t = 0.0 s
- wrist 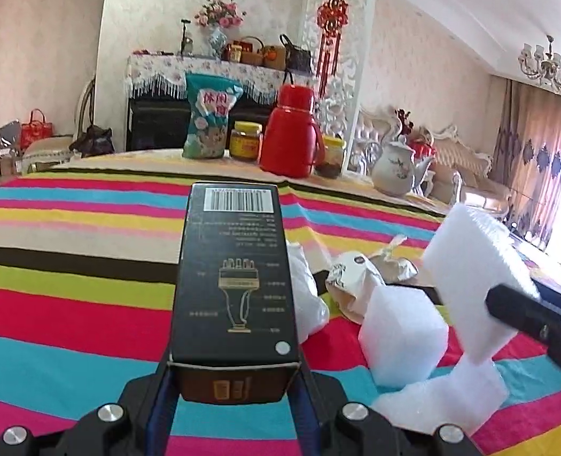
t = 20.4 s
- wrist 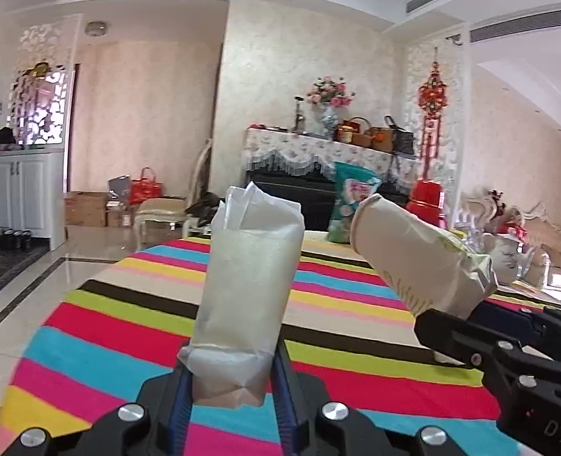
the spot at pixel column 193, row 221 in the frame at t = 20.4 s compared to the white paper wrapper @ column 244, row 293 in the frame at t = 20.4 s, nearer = The white paper wrapper @ column 244, row 293 in the frame at t = 20.4 s
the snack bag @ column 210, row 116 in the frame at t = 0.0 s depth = 79.0 cm
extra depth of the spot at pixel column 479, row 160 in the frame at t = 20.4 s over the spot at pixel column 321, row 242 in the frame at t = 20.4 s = 234.7 cm
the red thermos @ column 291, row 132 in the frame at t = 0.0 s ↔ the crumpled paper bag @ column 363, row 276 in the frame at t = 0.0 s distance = 53.8 cm
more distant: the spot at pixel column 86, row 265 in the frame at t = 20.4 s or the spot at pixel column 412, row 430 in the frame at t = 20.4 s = The spot at pixel column 86, row 265 in the frame at t = 20.4 s
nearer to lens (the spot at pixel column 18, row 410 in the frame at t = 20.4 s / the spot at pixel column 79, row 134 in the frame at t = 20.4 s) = The spot at pixel column 18, row 410 in the frame at t = 20.4 s
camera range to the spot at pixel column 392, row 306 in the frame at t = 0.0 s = 24.8 cm
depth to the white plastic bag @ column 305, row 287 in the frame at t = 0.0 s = 24.8 cm
